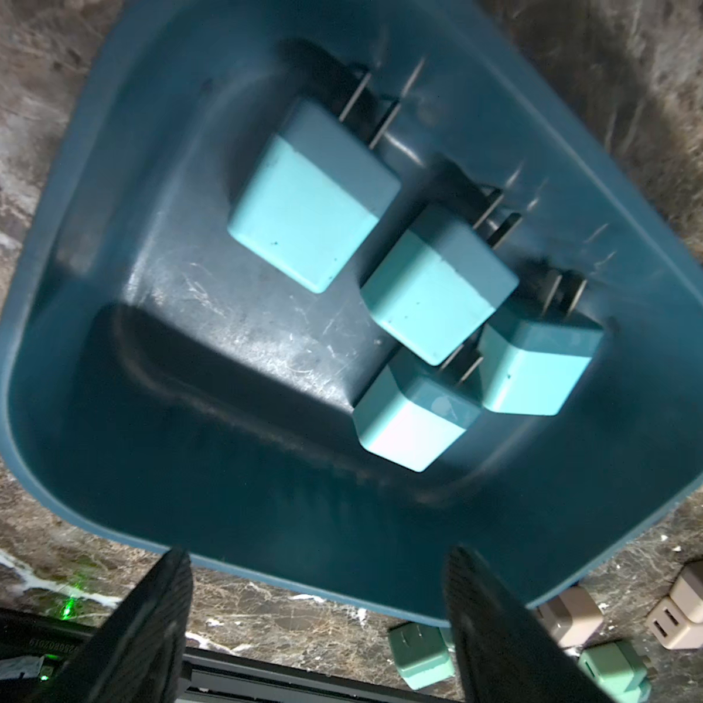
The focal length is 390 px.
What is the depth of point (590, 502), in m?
0.186
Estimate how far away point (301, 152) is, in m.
0.115
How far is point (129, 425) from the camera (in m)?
0.152
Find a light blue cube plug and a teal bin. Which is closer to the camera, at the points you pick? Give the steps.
Light blue cube plug: at (320, 191), depth ≈ 12.1 cm
Teal bin: at (179, 379), depth ≈ 17.5 cm
Depths: 12.1 < 17.5
Closer: light blue cube plug
